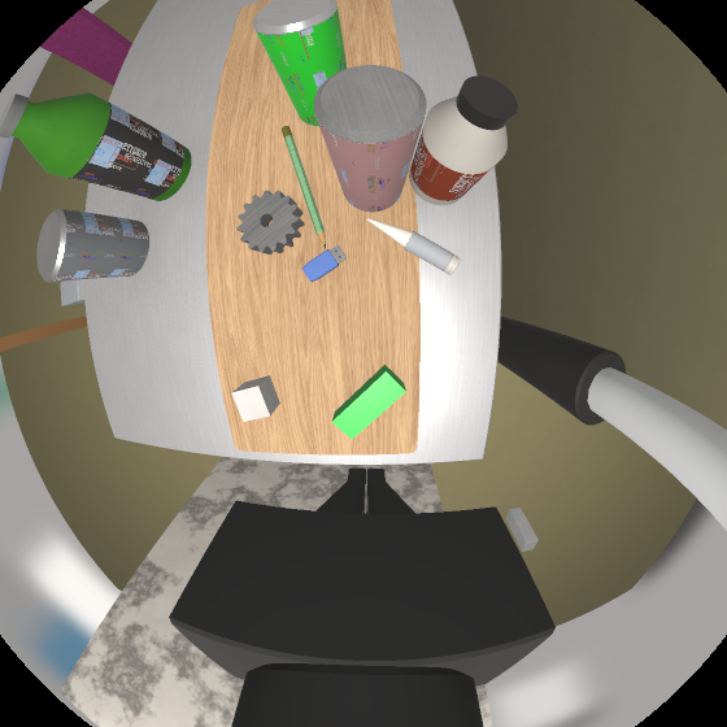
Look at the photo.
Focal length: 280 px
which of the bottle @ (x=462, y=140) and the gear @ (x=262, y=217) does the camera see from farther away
The gear.
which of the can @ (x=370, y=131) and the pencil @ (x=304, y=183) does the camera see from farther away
The pencil.
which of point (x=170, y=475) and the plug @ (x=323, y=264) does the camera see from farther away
Point (x=170, y=475).
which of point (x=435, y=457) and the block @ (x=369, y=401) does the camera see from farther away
Point (x=435, y=457).
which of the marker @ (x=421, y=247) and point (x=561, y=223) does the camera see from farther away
Point (x=561, y=223).
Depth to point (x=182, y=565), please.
About 32.3 cm.
